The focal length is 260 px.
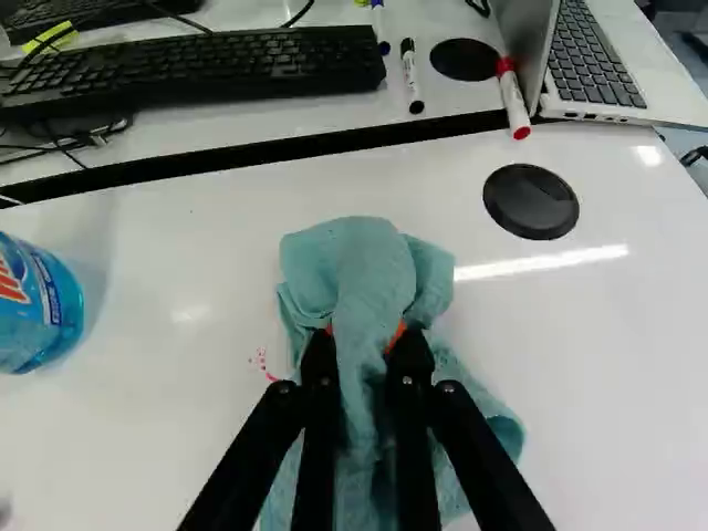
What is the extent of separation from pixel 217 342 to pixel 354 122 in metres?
0.262

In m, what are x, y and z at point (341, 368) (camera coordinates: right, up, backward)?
(-0.010, -0.043, -0.121)

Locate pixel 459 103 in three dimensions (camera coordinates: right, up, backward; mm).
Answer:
(112, 201, -305)

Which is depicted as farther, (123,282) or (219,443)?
(123,282)

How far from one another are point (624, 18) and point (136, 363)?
72.9 cm

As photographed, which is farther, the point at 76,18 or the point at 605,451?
the point at 76,18

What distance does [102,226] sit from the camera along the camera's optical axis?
9.86 inches

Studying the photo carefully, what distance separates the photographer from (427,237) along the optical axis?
244 mm

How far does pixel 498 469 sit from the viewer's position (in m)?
0.090

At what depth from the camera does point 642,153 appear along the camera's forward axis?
0.915 ft

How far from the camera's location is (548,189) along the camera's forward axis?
25.9cm

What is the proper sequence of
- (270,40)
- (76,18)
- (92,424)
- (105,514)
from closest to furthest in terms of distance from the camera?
(105,514) < (92,424) < (270,40) < (76,18)

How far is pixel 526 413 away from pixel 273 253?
23.6cm

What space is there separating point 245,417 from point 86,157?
326mm

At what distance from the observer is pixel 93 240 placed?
9.63 inches

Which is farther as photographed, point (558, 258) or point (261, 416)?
point (558, 258)

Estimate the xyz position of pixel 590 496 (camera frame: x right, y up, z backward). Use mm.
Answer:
(151, -146, -168)

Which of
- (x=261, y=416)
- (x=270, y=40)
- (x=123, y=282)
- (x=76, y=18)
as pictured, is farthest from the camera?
(x=76, y=18)

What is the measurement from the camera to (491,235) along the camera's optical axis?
244mm

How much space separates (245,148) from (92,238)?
0.169 metres

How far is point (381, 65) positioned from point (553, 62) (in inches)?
8.20

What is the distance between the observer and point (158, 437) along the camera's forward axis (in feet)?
0.600

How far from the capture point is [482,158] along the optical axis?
0.913 feet
